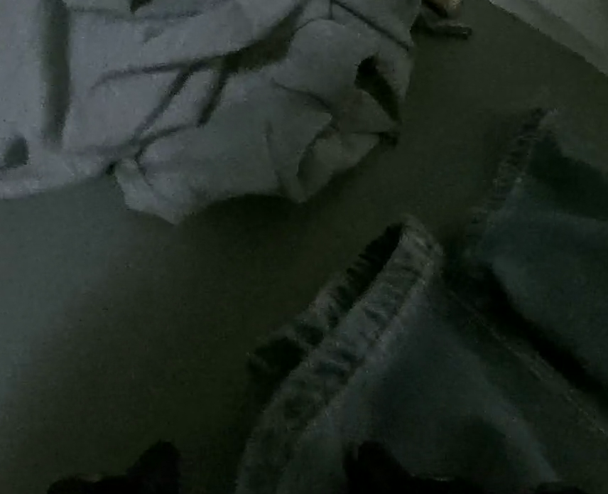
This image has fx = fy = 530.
Query: Check if the surface at x=469, y=205 is closer to camera than the surface at x=223, y=202.
Result: no
Query: Say the depth of the surface at x=251, y=414.
Result: 18.2 centimetres
Query: I want to know how far the surface at x=602, y=309 is from the camera.
Result: 22.0 centimetres
Query: How far is the surface at x=324, y=271 from me, looking through this camera?
Result: 22.6 centimetres
Query: Determine whether the surface at x=459, y=145 is located at a distance greater than 13 centimetres from the camera.
Result: yes
Query: distance the surface at x=602, y=309 and the surface at x=459, y=145
Result: 12.9 centimetres
Query: Could you estimate how far the surface at x=485, y=101 is from the camera?
Result: 34.4 centimetres
Query: What's the spatial distance between the surface at x=469, y=205 and the surface at x=251, y=414?
Result: 16.2 centimetres
